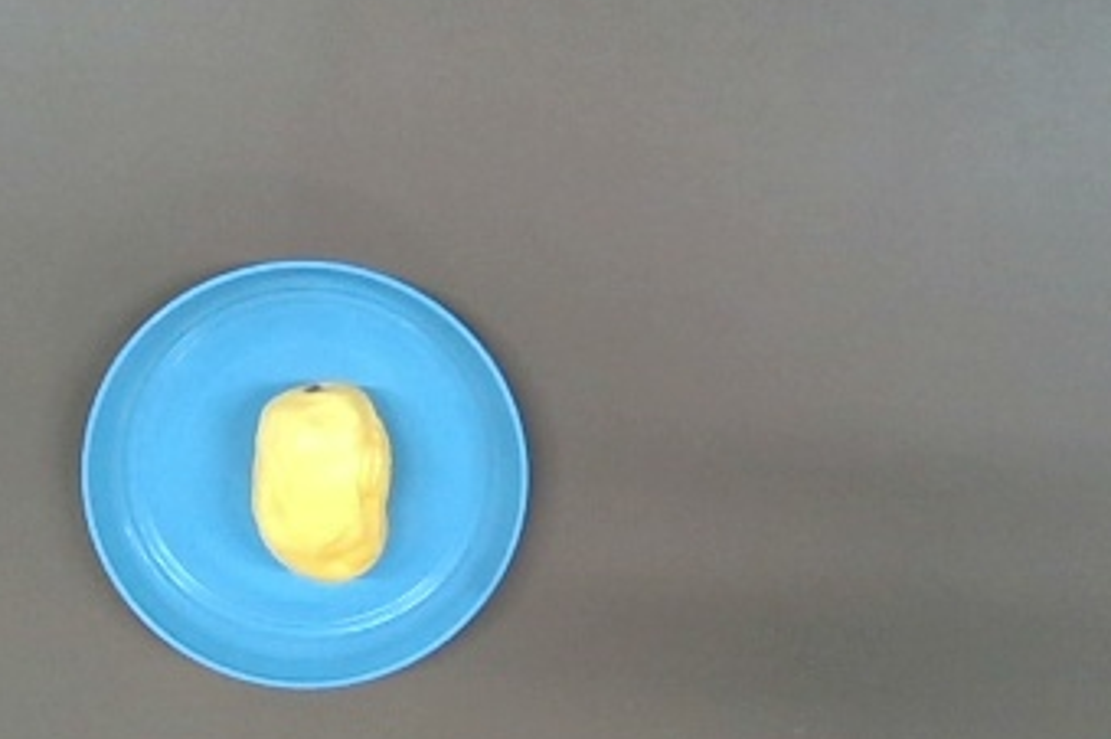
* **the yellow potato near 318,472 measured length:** 9cm
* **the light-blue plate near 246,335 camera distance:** 57cm
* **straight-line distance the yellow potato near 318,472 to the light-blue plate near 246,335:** 8cm
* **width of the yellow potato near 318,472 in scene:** 6cm
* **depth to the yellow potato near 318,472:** 54cm
